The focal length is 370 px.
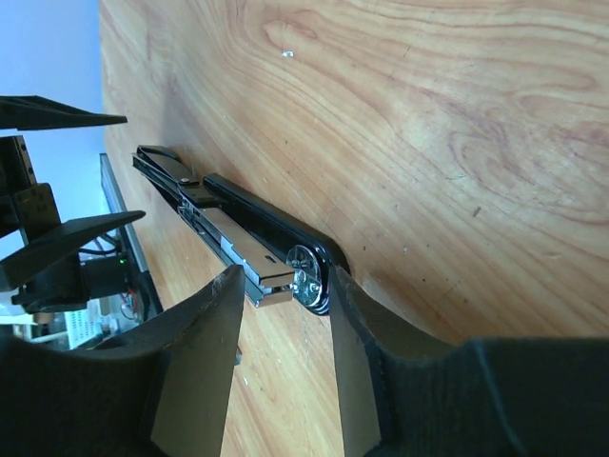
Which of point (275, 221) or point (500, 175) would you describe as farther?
point (275, 221)

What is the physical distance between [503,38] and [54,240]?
319 millimetres

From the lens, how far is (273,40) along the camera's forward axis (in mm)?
183

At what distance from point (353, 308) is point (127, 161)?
53.6 centimetres

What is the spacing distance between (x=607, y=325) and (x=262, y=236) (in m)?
0.144

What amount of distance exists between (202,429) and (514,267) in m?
0.091

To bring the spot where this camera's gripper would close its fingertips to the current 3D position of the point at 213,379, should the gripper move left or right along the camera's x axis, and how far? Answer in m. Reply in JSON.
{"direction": "left", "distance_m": 0.017}

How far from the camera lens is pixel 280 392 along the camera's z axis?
8.88 inches

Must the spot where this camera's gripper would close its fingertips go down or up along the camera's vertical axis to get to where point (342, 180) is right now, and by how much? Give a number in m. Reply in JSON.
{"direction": "up", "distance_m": 0.038}

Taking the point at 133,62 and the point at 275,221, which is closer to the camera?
the point at 275,221

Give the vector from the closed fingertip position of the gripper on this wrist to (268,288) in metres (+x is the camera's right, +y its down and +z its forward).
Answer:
(-0.007, 0.006, 0.005)

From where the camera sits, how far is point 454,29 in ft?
0.346

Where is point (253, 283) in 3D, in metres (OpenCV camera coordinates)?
(-0.020, 0.024, 0.157)

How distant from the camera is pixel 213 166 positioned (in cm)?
26.8

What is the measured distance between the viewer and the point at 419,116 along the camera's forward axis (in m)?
0.119

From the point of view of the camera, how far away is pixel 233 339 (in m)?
0.128

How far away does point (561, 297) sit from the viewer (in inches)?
3.59

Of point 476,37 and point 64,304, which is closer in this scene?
point 476,37

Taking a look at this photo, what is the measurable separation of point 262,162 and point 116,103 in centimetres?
46.4

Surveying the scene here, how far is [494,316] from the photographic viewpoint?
107mm

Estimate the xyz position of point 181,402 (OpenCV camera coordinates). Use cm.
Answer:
(-2.4, 3.5, 7.3)

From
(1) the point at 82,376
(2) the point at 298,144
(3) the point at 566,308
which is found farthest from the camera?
(2) the point at 298,144

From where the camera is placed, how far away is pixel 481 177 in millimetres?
105

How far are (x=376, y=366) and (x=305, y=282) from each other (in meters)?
0.105

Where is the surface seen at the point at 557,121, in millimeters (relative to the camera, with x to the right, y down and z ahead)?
(61, -25, 87)

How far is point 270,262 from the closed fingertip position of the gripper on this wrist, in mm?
19

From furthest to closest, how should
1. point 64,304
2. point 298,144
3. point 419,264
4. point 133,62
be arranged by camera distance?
point 64,304 > point 133,62 > point 298,144 > point 419,264
